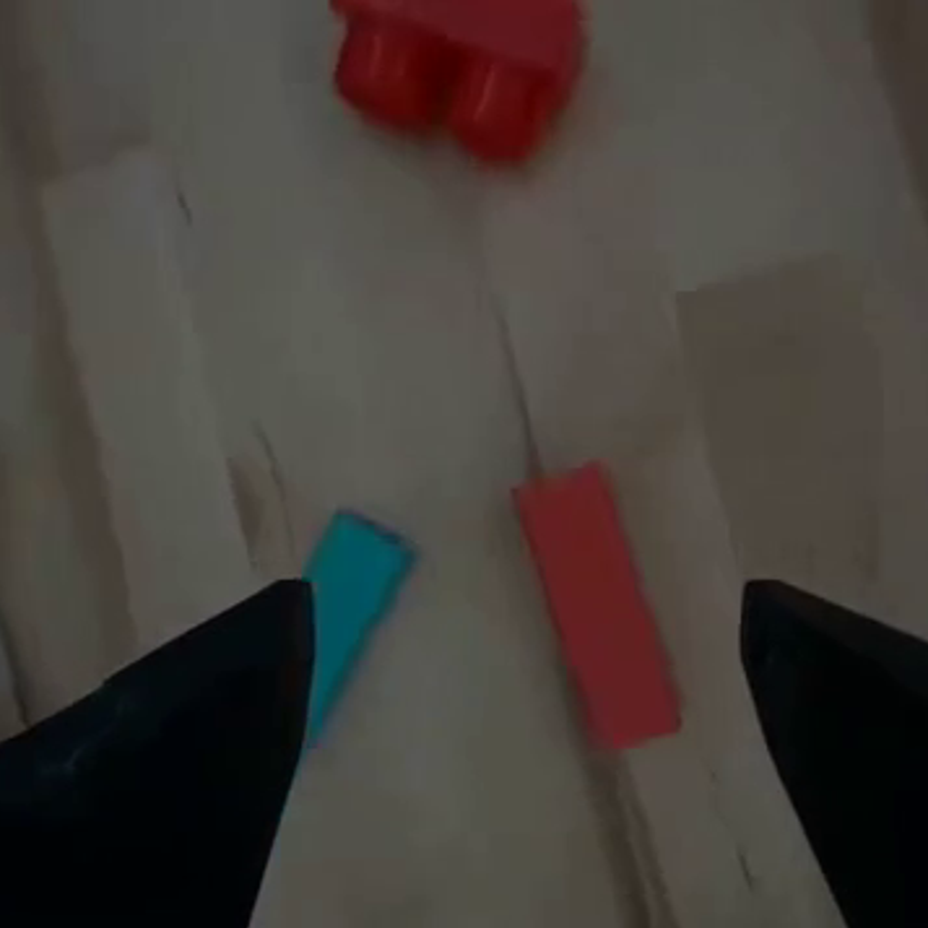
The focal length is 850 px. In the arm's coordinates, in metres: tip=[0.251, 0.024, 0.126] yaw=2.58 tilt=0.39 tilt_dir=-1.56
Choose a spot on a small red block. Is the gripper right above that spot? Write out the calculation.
Small red block: pixel (565, 505)
Spot straight below the gripper: (594, 526)
Offset right in the image: about -0.008 m
Offset up in the image: about 0.005 m
Image right, in the arm's axes = (cos(yaw), sin(yaw)) = (cos(2.58), sin(2.58)) = (-0.846, 0.533)
Image up, in the arm's axes = (-sin(yaw), cos(yaw)) = (-0.533, -0.846)
Move = offset right * image right + offset up * image up = -0.008 * (-0.846, 0.533) + 0.005 * (-0.533, -0.846) = (0.004, -0.008) m
Target = tip + move = (0.251, 0.024) + (0.004, -0.008) = (0.255, 0.016) m
Distance to move = sqrt(0.004^2 + (-0.008)^2) = 0.009 m
Lined up (within 0.02 m)? 0.009 < 0.02, so yes
